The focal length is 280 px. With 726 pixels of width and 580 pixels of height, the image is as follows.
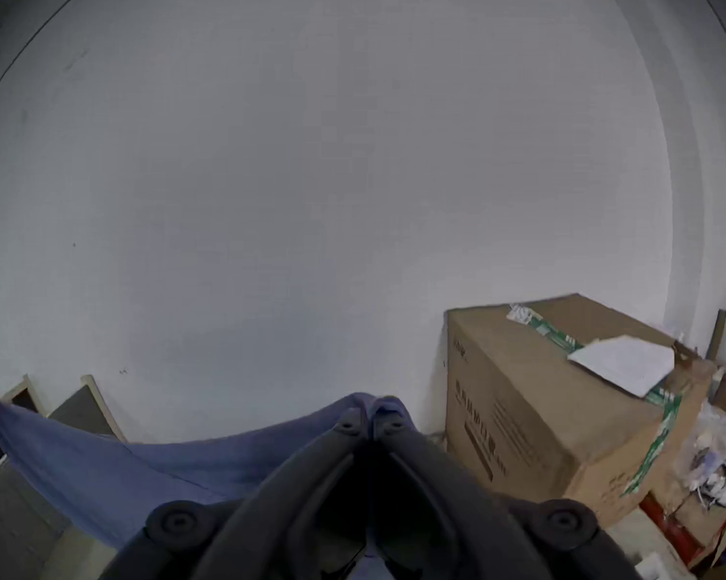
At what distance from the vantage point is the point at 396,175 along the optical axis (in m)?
0.69

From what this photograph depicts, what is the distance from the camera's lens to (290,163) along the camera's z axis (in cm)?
67.4

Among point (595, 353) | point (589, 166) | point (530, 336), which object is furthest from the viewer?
point (589, 166)

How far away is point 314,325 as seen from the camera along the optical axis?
0.79m

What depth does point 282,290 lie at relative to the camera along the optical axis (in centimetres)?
76.4

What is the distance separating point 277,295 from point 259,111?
0.53m

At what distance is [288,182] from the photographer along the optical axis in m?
0.69

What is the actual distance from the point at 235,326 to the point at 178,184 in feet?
1.55

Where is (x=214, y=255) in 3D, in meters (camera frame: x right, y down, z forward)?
(-0.435, -0.103, 0.729)

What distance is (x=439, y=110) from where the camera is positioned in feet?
2.09

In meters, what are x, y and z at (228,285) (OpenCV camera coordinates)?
(-0.398, -0.016, 0.754)

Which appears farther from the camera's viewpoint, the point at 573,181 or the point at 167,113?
the point at 573,181

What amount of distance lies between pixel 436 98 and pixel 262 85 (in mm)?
489

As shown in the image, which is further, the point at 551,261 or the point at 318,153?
the point at 551,261

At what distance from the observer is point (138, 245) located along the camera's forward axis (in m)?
0.70

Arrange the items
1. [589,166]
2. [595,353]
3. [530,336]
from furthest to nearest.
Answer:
[589,166] → [530,336] → [595,353]

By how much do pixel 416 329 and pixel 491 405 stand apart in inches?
13.03

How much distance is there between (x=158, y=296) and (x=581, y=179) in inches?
57.11

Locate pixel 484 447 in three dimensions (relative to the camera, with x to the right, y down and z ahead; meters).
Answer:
(0.299, 0.388, 0.566)

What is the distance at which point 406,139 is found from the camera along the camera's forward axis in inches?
26.07

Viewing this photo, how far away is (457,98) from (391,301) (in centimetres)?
62.0

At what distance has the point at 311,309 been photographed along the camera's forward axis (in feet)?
2.56
